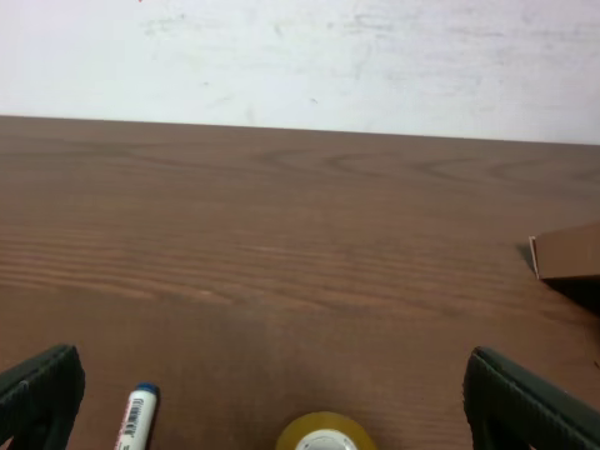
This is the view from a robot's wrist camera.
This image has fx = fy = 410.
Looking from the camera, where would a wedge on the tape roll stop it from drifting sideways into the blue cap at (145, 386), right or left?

Left.

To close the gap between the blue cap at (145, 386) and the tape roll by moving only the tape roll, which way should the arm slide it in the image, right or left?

Left.

